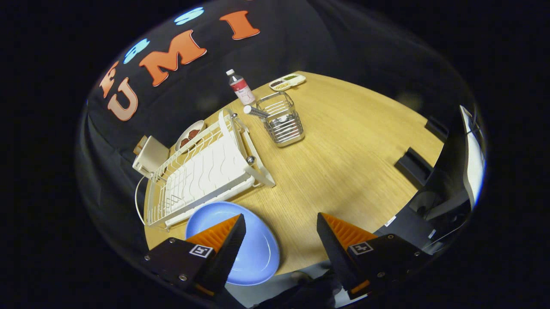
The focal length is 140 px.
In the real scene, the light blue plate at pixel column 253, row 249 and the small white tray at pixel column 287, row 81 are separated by 0.63 m, point to point.
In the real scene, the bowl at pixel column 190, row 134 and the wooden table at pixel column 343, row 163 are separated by 0.62 m, point to point.
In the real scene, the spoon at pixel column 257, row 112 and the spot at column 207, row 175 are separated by 0.24 m, point to point.
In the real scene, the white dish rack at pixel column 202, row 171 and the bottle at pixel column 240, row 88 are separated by 0.35 m, point to point.
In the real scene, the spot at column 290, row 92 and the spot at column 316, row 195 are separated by 0.44 m, point to point.
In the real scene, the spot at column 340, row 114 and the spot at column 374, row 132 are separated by 0.10 m, point to point.
